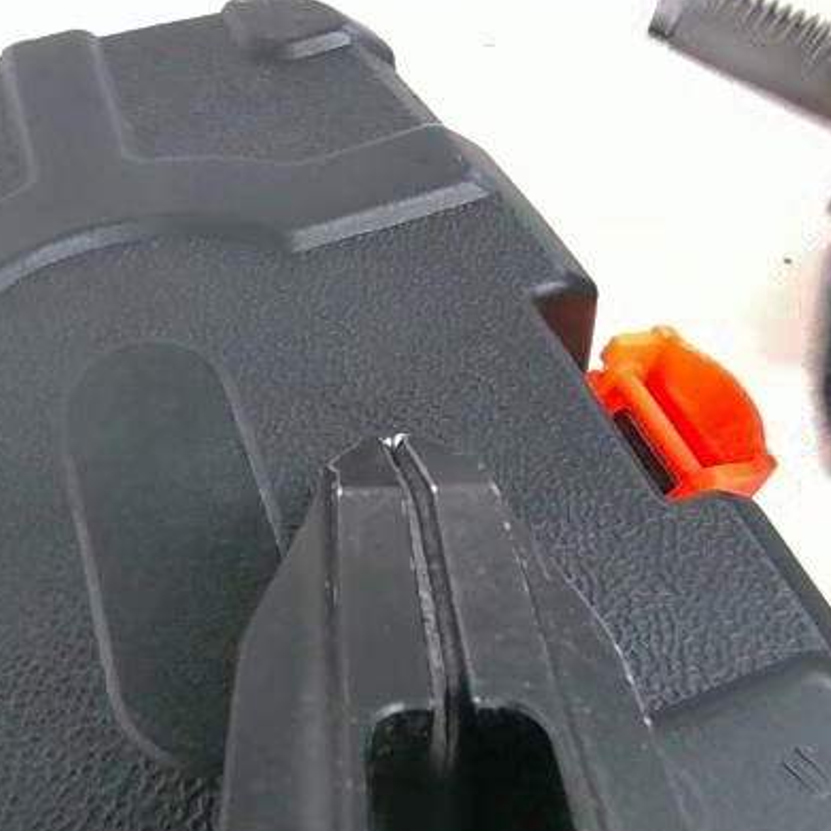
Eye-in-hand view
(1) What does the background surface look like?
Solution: A bright white surface
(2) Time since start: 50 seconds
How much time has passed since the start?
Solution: 50 seconds have passed since the start.
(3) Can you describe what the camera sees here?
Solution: A dark, hard plastic case with a textured surface and raised ribs fills most of the view, with a bright orange latch on its right edge. The dark gripper jaws reach in from the bottom of the picture. Behind the case is a bright white surface, with part of a grey toothed object at the top right.
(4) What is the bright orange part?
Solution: A plastic latch
